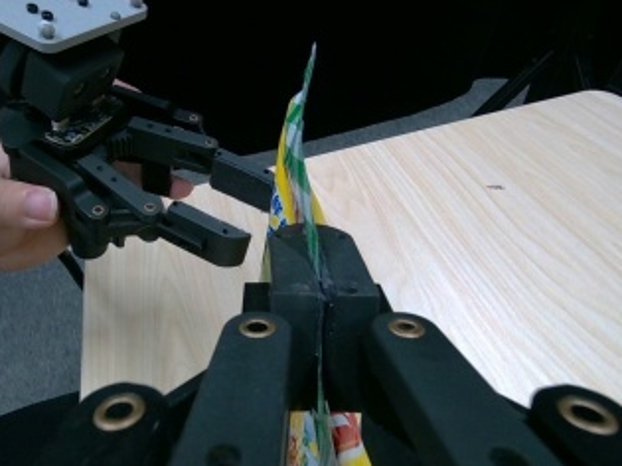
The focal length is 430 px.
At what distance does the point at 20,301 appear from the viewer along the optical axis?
42.46 inches

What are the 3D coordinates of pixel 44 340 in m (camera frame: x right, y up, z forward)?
(-0.661, -0.268, 1.002)

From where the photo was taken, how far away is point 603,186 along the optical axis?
1.351 ft

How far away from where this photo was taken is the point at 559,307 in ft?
1.06

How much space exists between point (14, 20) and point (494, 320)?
0.33m

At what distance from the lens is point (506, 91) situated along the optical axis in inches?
51.52

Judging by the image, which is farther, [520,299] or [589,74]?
[589,74]

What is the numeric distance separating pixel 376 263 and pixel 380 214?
58 mm

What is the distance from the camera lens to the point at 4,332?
1016 millimetres

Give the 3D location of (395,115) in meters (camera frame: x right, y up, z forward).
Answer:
(0.271, 0.381, 1.423)

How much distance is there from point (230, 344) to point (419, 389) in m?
0.03

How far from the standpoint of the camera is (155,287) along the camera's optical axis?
343 mm

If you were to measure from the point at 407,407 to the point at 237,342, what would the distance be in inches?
1.04

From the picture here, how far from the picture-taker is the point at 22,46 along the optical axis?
17.6cm

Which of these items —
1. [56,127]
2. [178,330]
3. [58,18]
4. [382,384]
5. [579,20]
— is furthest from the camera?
[579,20]

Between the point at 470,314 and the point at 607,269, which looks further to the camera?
the point at 607,269

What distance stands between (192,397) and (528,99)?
1579mm

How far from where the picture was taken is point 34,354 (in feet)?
3.21

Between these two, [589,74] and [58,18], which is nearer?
[58,18]

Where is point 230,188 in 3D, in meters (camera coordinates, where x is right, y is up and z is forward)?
(-0.046, 0.025, 0.237)

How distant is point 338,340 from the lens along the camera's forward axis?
0.08 m

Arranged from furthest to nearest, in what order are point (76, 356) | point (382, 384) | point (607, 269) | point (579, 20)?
1. point (579, 20)
2. point (76, 356)
3. point (607, 269)
4. point (382, 384)

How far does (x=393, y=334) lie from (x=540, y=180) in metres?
0.41
